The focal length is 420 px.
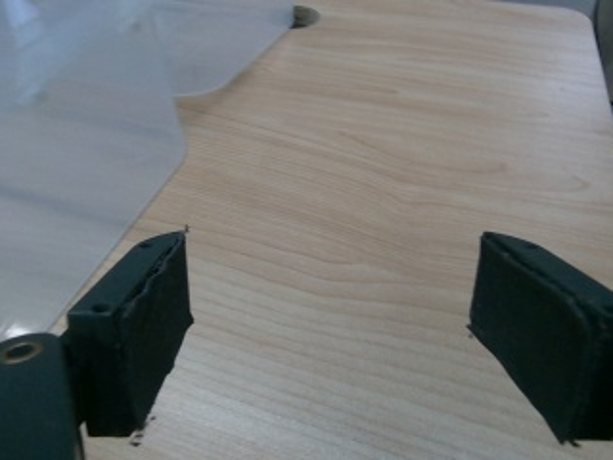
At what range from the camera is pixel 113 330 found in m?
0.06

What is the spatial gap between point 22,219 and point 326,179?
0.17 m

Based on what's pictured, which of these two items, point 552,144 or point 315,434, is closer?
point 315,434

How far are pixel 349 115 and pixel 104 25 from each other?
159 millimetres

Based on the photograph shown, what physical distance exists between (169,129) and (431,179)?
149mm

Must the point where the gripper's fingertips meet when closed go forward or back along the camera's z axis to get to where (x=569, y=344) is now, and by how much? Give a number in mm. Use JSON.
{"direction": "back", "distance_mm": 43}

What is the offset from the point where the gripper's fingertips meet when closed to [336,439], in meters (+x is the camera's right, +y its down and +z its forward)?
(0.005, 0.068, 0.035)

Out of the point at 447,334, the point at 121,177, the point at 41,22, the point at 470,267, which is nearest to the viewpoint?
the point at 41,22

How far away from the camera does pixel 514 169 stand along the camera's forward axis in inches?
9.43

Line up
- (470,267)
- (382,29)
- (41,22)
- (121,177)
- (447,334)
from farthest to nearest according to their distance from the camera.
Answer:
1. (382,29)
2. (121,177)
3. (470,267)
4. (447,334)
5. (41,22)

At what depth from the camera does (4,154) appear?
0.26 meters

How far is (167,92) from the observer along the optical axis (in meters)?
0.22

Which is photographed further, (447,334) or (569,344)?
(447,334)

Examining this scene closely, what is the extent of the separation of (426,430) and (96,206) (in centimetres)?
19.4

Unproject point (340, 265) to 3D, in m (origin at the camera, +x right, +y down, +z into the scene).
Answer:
(0.016, 0.017, 0.197)

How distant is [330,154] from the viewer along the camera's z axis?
25.0 cm

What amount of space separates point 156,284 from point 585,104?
1.015ft

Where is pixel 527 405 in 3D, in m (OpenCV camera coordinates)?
(0.081, 0.064, 0.155)

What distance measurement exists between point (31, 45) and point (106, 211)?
10.0cm

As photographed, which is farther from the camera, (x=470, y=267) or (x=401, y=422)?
(x=470, y=267)

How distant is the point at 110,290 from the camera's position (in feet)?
0.23

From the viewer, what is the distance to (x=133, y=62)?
185 mm

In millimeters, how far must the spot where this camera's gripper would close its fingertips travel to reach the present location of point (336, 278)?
81

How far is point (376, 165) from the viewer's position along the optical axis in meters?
0.24

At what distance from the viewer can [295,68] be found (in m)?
0.32

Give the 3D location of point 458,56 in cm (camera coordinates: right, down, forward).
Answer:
(11.8, -13.5, 32.6)

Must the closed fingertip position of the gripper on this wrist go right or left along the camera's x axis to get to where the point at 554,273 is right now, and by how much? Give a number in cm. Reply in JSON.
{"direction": "right", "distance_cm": 4.0}
